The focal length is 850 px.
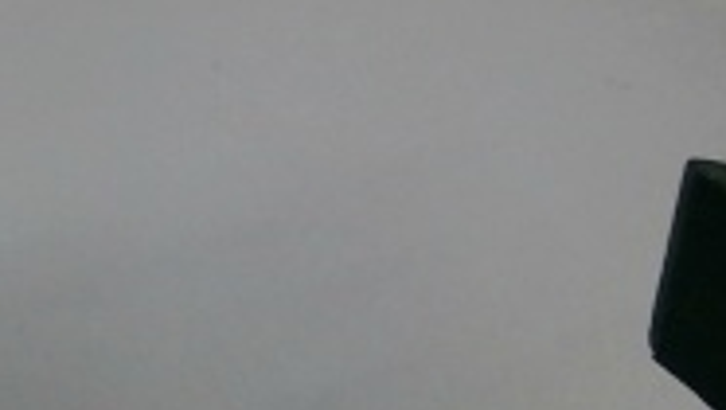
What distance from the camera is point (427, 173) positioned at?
10.18 inches

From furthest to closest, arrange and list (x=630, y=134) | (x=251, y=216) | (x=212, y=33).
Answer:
(x=630, y=134) > (x=212, y=33) > (x=251, y=216)

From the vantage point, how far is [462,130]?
27.3 centimetres

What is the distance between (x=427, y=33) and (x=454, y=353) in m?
0.115

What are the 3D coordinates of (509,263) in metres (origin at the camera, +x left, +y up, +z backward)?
(-0.040, -0.016, -0.251)

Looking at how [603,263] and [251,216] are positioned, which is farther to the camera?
[603,263]

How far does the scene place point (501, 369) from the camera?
9.14 inches

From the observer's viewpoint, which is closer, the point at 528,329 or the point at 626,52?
the point at 528,329

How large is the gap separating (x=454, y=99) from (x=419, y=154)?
0.028 meters

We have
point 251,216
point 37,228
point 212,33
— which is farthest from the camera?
point 212,33

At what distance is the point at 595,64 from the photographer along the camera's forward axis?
31.2 centimetres

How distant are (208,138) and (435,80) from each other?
8.2 cm

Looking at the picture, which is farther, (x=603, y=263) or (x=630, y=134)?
(x=630, y=134)

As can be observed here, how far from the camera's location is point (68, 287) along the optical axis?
19.9 centimetres

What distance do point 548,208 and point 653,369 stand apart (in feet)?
0.172

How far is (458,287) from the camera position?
0.791 ft

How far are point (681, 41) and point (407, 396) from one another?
19.0 cm

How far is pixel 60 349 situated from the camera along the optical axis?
0.626 feet

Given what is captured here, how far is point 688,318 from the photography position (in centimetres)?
10.0

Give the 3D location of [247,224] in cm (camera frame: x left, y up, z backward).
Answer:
(3.1, -0.5, -22.7)

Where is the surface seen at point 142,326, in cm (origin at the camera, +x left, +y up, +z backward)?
(5.4, -3.0, -20.2)

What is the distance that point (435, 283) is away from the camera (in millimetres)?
239

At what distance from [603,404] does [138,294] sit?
12.4 centimetres
